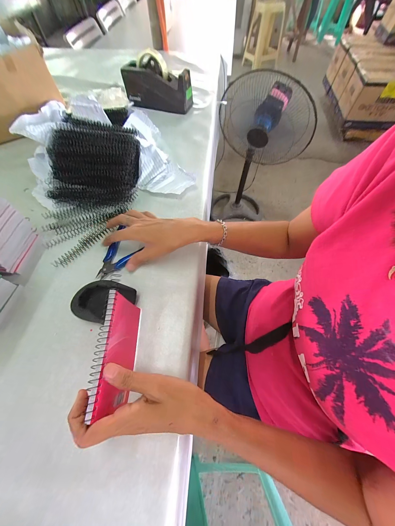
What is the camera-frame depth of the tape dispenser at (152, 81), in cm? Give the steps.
Opposite edges: (123, 81), (191, 81)
Physical span across the view: about 20.6 cm
Apparent span = 191 - 123 = 68 px
Focal length: about 200 px
Distance from the camera = focal length * physical span / apparent span = 200 * 20.6 / 68 = 60.6 cm
